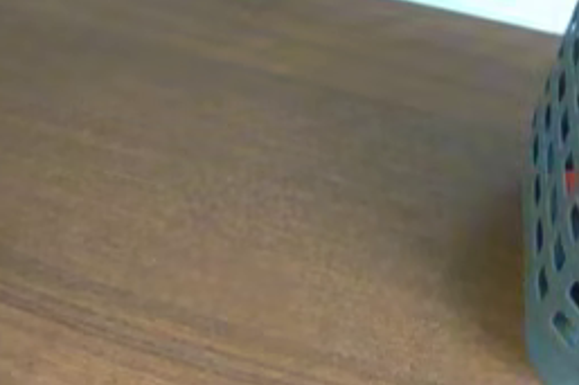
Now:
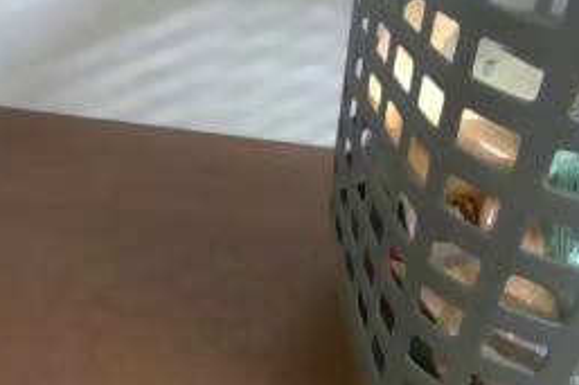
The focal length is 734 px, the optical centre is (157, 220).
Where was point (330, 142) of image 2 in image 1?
[555, 29]
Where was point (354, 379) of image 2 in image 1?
[519, 285]
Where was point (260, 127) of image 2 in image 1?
[481, 3]
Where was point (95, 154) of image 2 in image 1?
[312, 21]
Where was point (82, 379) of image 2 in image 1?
[284, 250]
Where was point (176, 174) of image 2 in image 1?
[388, 52]
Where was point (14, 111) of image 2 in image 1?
out of view
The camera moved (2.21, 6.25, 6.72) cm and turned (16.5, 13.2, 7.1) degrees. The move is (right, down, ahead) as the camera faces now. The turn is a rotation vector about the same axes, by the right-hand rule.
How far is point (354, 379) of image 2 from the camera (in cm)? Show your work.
In image 1: (519, 285)
Lens distortion: small
Without the rotation = (519, 285) rotated by (-16.5, -13.2, -7.1) degrees = (359, 460)
Shift in y = 460 − 379 = 81 px
Pixels from centre = 460 − 220 = 240 px
Depth = (focal length × move down − pixels from centre × move ahead) / shift = (734 × 6.25 − 240 × 6.72) / 81 = (4587.5 − 1612.8) / 81 = 2974.7 / 81 = 36.7 cm
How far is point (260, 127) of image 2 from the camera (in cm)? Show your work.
In image 1: (481, 3)
Lens distortion: small
Without the rotation = (481, 3) rotated by (-16.5, -13.2, -7.1) degrees = (271, 203)
Shift in y = 203 − 127 = 76 px
Pixels from centre = 203 − 220 = -17 px
Depth = (focal length × move down − pixels from centre × move ahead) / shift = (734 × 6.25 − (-17) × 6.72) / 76 = (4587.5 − (-114.24)) / 76 = 4701.74 / 76 = 61.9 cm
